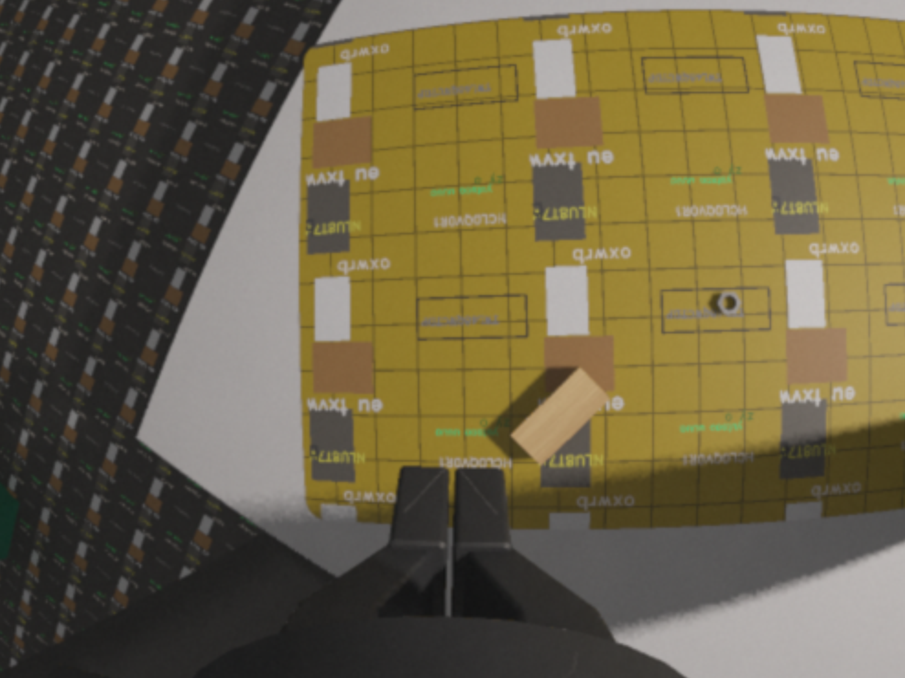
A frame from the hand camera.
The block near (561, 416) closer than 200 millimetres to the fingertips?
no
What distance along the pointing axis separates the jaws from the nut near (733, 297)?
24.7 centimetres
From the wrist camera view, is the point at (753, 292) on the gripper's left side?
no
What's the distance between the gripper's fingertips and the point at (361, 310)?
30.4 centimetres
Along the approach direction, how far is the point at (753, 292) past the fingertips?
25.0 centimetres
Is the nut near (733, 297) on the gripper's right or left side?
right
